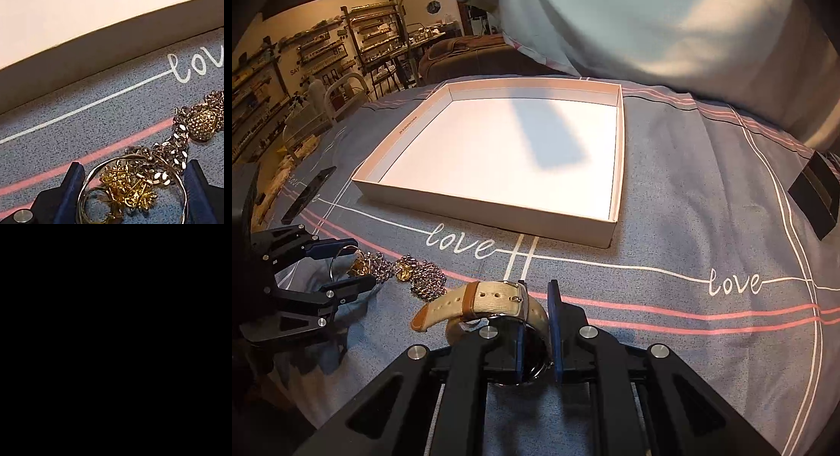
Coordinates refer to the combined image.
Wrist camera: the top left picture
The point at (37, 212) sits 8.3 centimetres from the camera.
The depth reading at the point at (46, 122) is 15.5 centimetres.
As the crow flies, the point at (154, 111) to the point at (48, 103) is 6.7 centimetres.
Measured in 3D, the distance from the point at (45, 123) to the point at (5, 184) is 4.5 centimetres.
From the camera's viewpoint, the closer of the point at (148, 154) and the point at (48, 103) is the point at (148, 154).
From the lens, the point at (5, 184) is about 14.0 centimetres away.
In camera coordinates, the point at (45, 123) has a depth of 15.5 centimetres.
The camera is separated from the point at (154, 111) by 15.1 centimetres.
